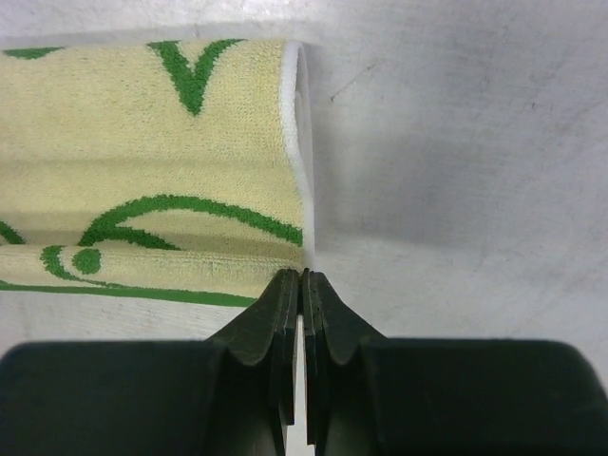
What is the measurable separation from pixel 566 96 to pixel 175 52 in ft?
0.471

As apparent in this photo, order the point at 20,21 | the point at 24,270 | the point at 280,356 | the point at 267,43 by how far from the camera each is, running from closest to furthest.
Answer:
the point at 280,356, the point at 267,43, the point at 20,21, the point at 24,270

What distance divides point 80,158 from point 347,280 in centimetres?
13.6

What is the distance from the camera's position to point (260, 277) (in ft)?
0.503

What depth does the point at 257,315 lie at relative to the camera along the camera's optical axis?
9.3cm

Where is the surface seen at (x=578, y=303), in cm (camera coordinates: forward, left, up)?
(17.9, -13.4, -3.7)

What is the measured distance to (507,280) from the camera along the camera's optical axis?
179 millimetres

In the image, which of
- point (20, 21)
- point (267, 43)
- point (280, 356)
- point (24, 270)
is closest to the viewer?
point (280, 356)

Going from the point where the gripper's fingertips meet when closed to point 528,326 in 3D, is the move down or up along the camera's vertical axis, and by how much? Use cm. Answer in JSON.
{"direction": "down", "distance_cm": 3.2}

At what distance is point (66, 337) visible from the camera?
0.245 m

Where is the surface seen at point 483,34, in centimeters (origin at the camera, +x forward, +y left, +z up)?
(13.1, -6.4, 6.8)

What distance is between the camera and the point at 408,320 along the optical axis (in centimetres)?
19.9

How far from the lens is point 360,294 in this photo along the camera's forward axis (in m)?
0.194

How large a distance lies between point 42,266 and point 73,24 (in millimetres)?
104

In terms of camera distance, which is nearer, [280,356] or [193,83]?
[280,356]

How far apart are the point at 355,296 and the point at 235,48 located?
0.129 meters

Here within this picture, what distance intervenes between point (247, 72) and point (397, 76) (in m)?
0.057

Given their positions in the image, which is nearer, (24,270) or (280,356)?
(280,356)

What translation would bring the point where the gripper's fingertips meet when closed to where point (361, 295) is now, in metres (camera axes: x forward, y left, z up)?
(0.045, -0.034, -0.017)

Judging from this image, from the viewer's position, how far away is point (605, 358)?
0.193 meters

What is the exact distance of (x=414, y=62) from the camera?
0.453ft

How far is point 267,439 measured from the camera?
6.5 cm

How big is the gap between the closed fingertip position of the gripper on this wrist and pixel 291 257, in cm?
1.8

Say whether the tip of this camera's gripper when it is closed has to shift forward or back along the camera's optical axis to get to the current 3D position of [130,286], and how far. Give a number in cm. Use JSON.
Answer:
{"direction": "forward", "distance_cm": 2.1}

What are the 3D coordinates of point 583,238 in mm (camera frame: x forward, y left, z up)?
(163, -124, -5)

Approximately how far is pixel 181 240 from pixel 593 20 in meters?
0.179

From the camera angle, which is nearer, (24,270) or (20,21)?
(20,21)
